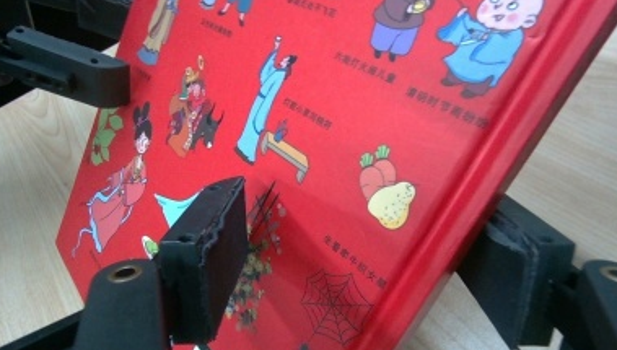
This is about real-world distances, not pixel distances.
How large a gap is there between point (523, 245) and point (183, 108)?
0.354 ft

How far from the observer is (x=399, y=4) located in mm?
76

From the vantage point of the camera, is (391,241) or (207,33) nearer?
(391,241)

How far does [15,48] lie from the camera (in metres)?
0.134

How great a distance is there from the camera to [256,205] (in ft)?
0.316

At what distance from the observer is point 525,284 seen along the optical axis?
0.208 ft

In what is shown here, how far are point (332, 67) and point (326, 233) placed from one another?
0.040 metres

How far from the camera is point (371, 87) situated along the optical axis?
0.260 ft

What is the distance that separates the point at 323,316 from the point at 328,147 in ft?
0.127

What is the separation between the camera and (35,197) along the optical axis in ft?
0.811

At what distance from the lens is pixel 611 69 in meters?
0.211

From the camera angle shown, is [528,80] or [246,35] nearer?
[528,80]

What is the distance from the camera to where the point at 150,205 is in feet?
0.439

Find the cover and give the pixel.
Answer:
[332,90]

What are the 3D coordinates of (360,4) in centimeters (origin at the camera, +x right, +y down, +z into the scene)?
(1.2, -4.0, 8.2)

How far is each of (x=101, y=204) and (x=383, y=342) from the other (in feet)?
0.482

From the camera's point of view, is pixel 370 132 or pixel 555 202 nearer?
pixel 370 132

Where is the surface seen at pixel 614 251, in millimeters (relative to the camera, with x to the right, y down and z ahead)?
(131, 33, 146)
